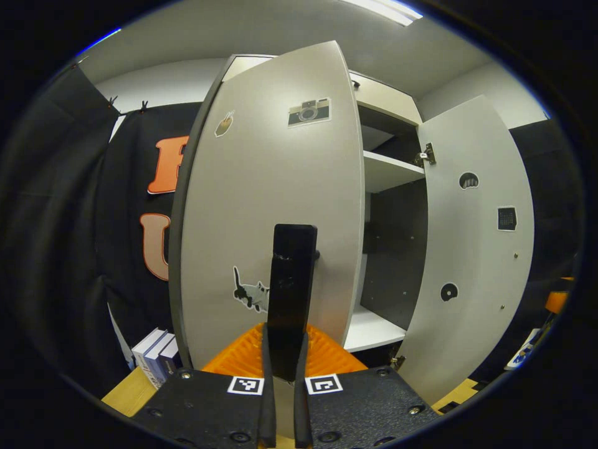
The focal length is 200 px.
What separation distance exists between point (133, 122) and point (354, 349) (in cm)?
71.7

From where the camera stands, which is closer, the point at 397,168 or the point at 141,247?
the point at 397,168

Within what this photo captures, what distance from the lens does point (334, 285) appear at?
0.370 ft

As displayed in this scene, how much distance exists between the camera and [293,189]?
12.2cm

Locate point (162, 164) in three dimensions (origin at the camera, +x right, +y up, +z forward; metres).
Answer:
(-0.302, 0.155, 0.352)

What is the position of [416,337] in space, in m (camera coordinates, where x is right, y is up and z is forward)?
(0.153, -0.159, 0.181)

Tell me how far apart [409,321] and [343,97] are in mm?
293

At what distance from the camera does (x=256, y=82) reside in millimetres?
139

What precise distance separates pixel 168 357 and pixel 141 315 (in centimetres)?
30.0

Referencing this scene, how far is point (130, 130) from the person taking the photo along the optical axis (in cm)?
32.5

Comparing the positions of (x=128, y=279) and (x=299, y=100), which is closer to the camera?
(x=299, y=100)

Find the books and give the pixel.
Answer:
(152, 358)

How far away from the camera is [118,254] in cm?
31.1

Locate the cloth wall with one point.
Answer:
(65,249)

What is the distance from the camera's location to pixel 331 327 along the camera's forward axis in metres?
0.11

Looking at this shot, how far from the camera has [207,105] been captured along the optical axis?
150 mm

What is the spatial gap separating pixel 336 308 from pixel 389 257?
21.2 centimetres

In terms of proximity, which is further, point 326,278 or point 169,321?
point 169,321

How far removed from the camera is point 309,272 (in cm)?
9.7
